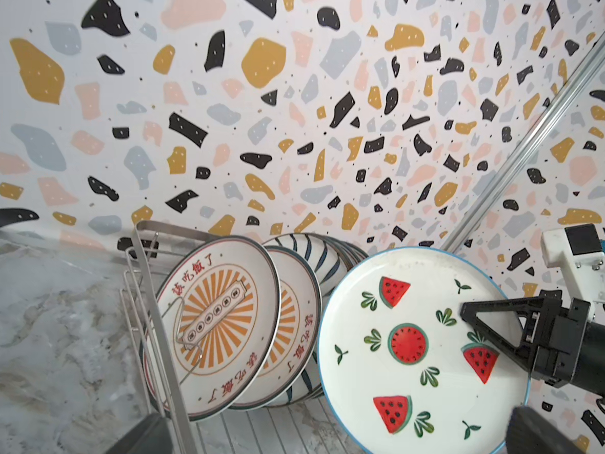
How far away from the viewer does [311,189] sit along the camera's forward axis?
64.1cm

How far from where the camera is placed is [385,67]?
570 mm

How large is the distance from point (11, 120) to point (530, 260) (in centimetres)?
92.7

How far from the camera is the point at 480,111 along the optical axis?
69.8 centimetres

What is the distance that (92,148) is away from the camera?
1.567 feet

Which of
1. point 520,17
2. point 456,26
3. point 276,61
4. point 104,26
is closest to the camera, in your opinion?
point 104,26

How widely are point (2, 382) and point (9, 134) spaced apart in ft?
0.867

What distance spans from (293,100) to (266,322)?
336 mm

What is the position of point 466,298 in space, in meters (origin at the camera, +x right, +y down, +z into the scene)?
(0.179, 0.073, 0.353)

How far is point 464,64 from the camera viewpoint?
62.4cm

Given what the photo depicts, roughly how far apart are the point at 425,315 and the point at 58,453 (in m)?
0.348

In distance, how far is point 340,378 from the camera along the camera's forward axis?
33.9 cm

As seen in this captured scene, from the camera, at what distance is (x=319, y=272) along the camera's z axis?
423mm

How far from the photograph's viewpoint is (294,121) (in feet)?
1.837

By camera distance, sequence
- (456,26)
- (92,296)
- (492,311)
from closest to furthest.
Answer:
(492,311)
(92,296)
(456,26)

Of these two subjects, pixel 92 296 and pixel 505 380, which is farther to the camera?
pixel 92 296

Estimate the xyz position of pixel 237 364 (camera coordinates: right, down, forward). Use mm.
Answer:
(-61, 127, 344)

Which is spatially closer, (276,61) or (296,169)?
(276,61)

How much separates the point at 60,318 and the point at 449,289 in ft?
1.404

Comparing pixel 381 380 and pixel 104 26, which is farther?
pixel 104 26

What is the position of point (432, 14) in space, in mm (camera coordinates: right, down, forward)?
(217, -324, 552)

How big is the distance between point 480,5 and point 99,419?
0.762 metres

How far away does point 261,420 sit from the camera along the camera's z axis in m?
0.429
